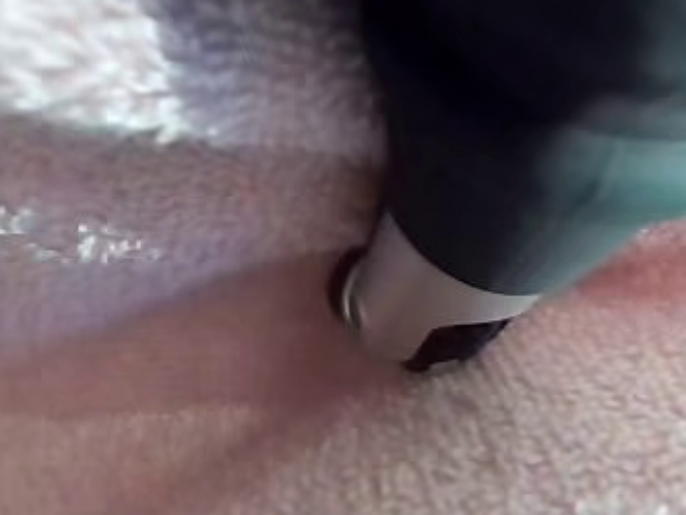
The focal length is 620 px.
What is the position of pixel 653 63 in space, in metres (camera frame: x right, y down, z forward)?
(0.034, -0.021, 0.065)

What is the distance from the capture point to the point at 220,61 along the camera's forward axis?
85 mm

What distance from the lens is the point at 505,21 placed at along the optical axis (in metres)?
0.068

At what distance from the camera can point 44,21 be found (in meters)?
0.085

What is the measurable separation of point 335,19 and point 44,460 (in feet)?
0.308

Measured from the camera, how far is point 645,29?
0.203ft

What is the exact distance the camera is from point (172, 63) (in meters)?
0.086

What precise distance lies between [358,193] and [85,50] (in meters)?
0.043

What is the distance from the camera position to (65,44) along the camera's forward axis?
8.7 centimetres

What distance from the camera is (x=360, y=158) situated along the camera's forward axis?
85mm

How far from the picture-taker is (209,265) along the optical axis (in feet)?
0.324

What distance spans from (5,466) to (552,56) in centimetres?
11.8

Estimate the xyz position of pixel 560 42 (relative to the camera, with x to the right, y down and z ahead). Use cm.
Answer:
(2.5, -2.4, 6.6)

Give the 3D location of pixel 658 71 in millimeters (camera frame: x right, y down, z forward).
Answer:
(35, -21, 65)

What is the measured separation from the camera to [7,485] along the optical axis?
12.2 cm
